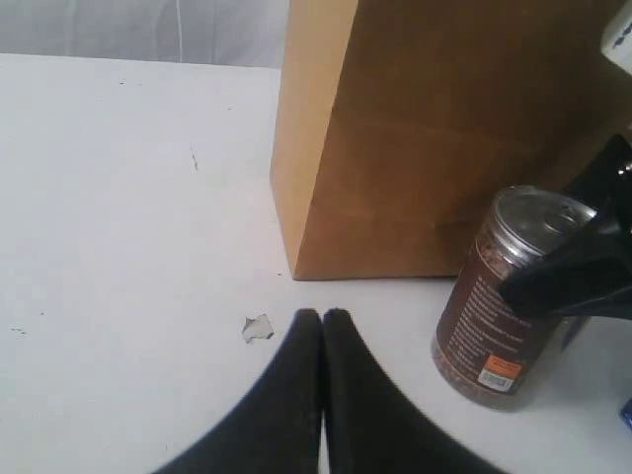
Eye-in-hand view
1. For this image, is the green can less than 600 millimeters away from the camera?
not in view
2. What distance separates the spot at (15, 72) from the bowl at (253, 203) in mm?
not in the image
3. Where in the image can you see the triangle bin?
not in this picture
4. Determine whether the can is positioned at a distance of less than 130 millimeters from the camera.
no
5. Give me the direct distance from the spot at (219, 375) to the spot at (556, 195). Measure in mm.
227
